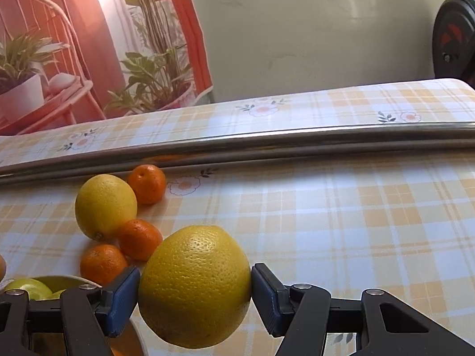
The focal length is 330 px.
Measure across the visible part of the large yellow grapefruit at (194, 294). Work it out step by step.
Physical size ≈ 5.1 cm
Edges: (194, 225), (194, 349)
Apparent size = 349 - 225 = 124 px
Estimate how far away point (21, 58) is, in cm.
71.3
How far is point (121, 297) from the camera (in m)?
0.10
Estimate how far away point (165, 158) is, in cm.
34.6
